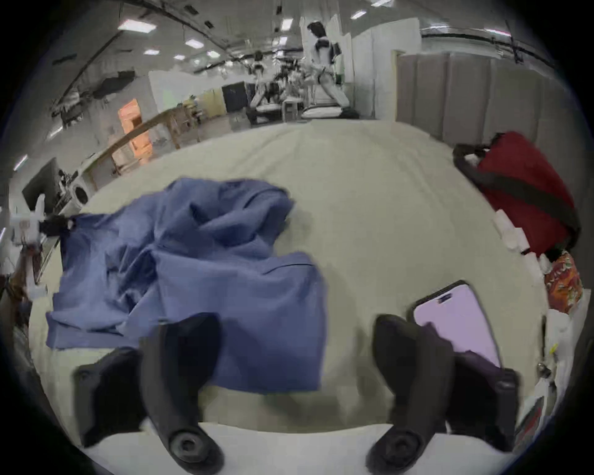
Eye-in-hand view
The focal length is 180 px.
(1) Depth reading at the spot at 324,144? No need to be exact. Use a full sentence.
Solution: The camera sees the spot at 324,144 at a depth of 37 centimeters.
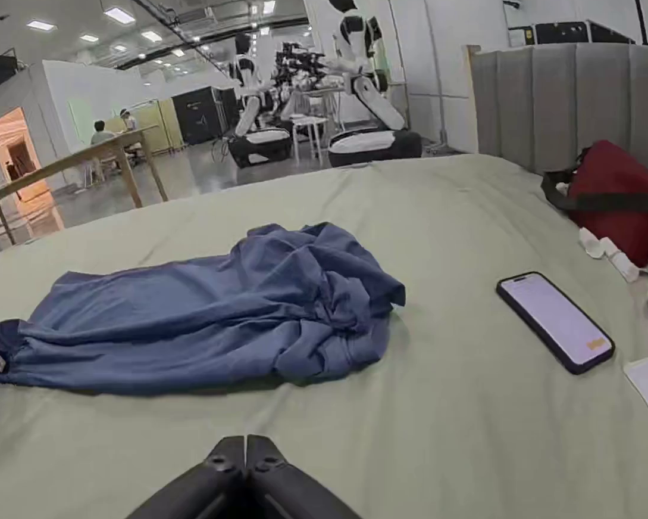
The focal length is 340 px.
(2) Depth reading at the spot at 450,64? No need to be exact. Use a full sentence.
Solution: The camera sees the spot at 450,64 at a depth of 270 centimeters.
